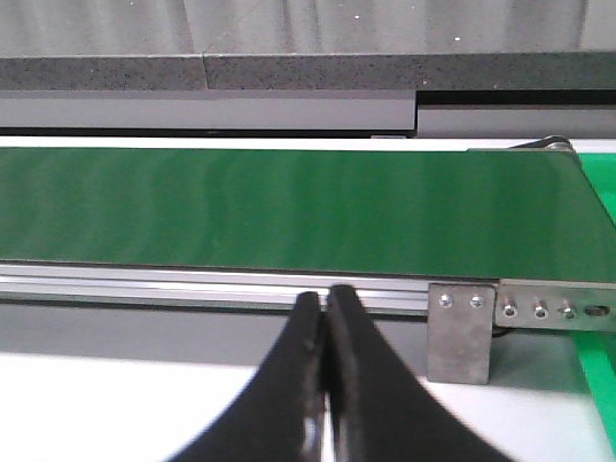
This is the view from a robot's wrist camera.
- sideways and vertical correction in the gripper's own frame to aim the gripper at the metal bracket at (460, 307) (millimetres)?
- Go 68 millimetres to the right and 90 millimetres down.
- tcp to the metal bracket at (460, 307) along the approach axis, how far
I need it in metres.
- Still 0.143 metres.
